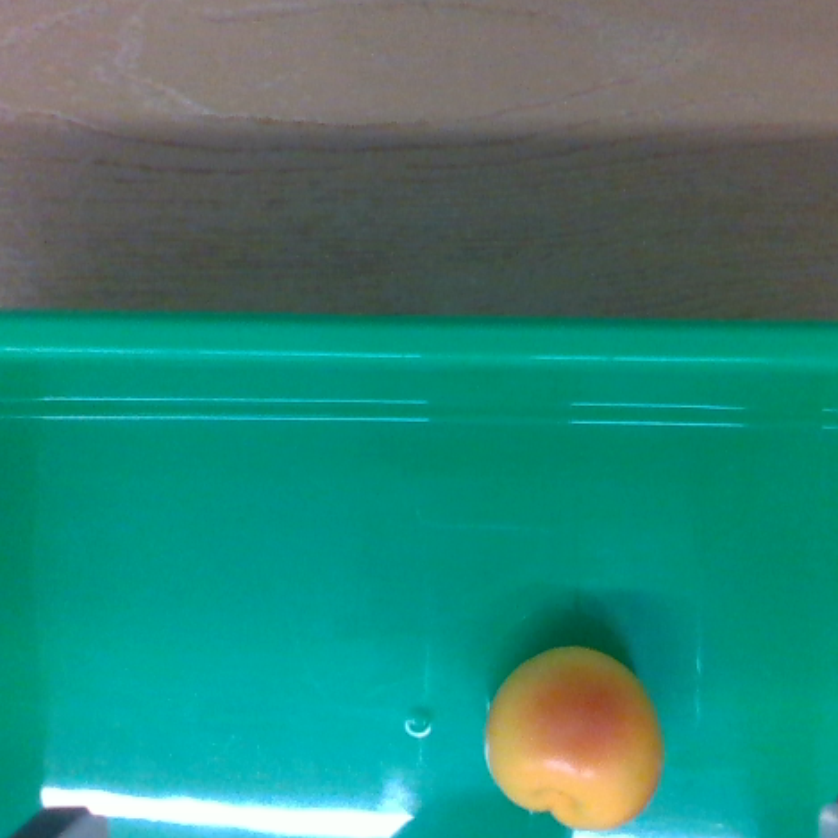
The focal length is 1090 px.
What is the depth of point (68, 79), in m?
0.40
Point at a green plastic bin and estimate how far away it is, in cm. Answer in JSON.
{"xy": [251, 579], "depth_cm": 41.3}
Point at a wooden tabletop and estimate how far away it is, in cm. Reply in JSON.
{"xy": [465, 133], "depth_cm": 40.3}
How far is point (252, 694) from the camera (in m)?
0.42
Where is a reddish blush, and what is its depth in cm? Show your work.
Position in the image: (574, 735)
Endpoints: (539, 695), (620, 735)
Apparent size = √((620 − 539)² + (735 − 695)²) = 90 px
Real size ≈ 3.0 cm
Distance from the camera = focal length × real size ÷ apparent size = 1090 × 3.0 ÷ 90 = 36.3 cm
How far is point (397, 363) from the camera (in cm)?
28.1
